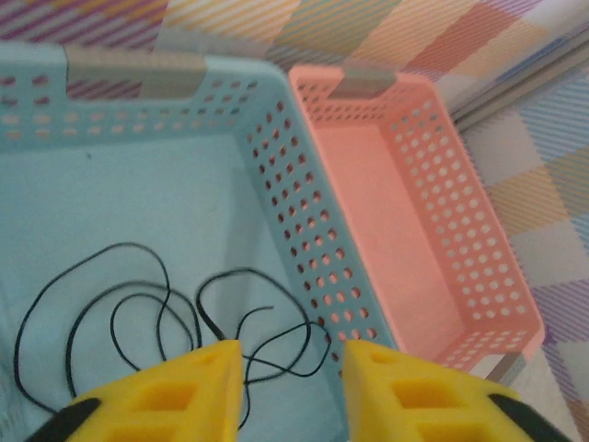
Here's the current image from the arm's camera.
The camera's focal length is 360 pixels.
[INFO] point-to-point distance the blue basket near (277, 148)–the pink basket near (405, 184) (metres): 0.213
[INFO] the blue basket near (277, 148) distance from lens (metres): 0.287
[INFO] the spot at (561, 125) z-depth (metres): 0.508
[INFO] the spot at (568, 318) ↔ the spot at (213, 236) distance (metres): 0.558
[INFO] the pink basket near (405, 184) depth from viewpoint (metres): 0.438
[INFO] the spot at (568, 318) z distance from camera (metres): 0.537
